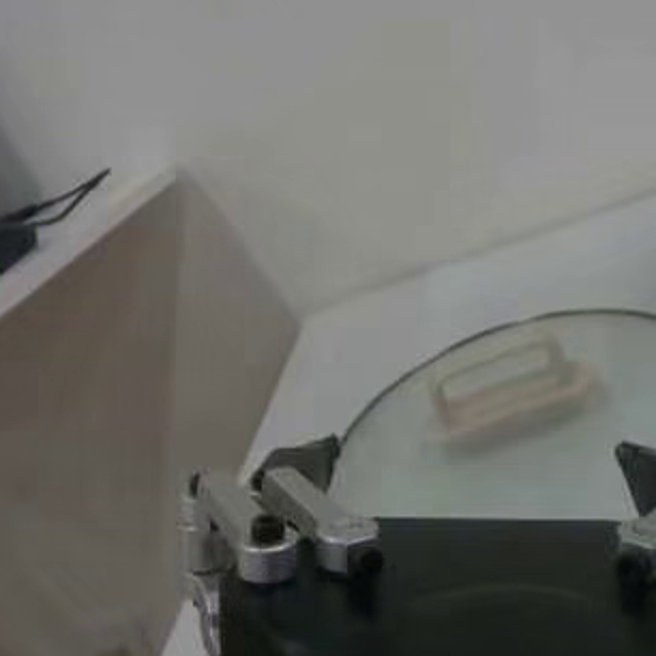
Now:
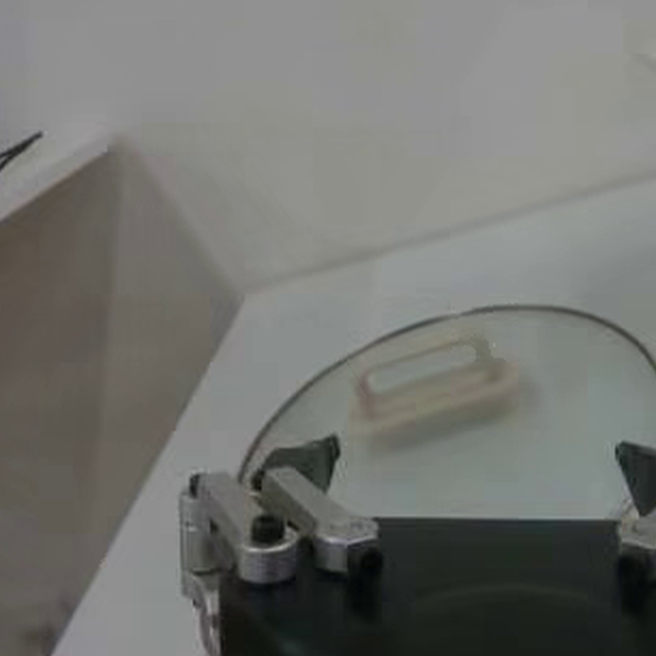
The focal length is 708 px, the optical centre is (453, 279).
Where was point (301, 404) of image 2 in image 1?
[374, 416]
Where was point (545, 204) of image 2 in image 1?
[597, 210]
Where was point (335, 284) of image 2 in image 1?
[394, 299]
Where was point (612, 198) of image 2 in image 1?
out of view
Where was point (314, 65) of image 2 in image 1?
[364, 87]
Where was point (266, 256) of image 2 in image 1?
[325, 275]
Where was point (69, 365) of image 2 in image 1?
[141, 391]
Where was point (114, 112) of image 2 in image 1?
[176, 145]
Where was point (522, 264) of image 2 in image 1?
[579, 270]
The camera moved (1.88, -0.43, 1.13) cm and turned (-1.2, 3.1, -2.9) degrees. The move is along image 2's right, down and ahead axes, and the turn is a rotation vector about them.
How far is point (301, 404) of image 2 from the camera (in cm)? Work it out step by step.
In image 1: (374, 416)
Lens distortion: small
Corrected for the turn = (374, 416) rotated by (1.2, -3.1, 2.9) degrees = (329, 397)
Parallax in x = 329 − 301 = 28 px
Pixels from centre = 329 − 453 = -124 px
Depth = (focal length × move right − pixels from centre × move ahead) / parallax = (708 × 1.88 − (-124) × 1.13) / 28 = (1331.04 − (-140.12)) / 28 = 1471.16 / 28 = 52.5 cm
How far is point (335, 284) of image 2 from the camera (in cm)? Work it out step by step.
In image 1: (394, 299)
Lens distortion: small
Corrected for the turn = (394, 299) rotated by (1.2, -3.1, 2.9) degrees = (355, 280)
Parallax in x = 355 − 335 = 20 px
Pixels from centre = 355 − 453 = -98 px
Depth = (focal length × move right − pixels from centre × move ahead) / parallax = (708 × 1.88 − (-98) × 1.13) / 20 = (1331.04 − (-110.74)) / 20 = 1441.78 / 20 = 72.1 cm
